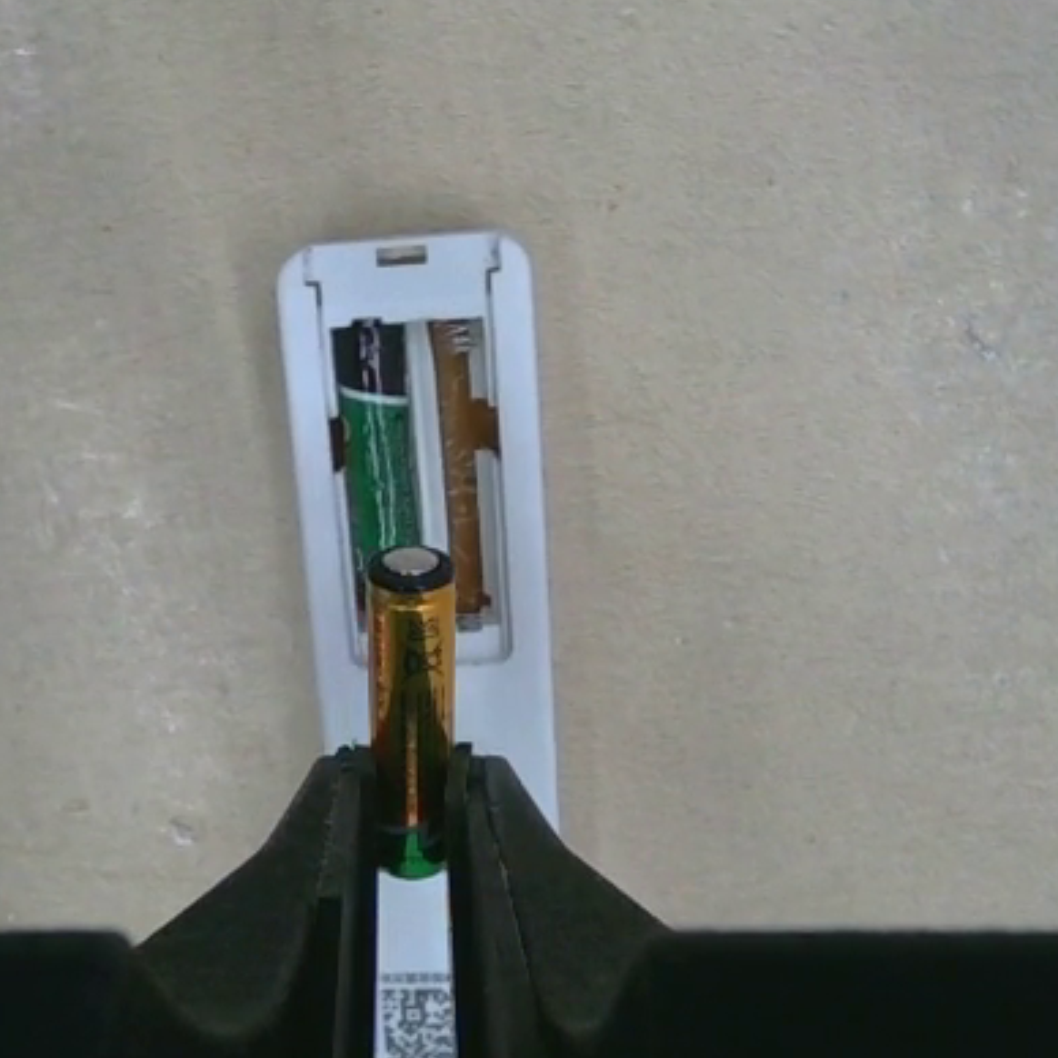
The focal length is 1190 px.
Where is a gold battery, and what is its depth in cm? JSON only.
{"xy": [407, 576], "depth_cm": 13.3}
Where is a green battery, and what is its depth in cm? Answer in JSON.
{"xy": [366, 344], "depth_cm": 16.6}
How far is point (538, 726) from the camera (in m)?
0.18
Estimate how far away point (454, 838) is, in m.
0.11
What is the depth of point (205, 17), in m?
0.17
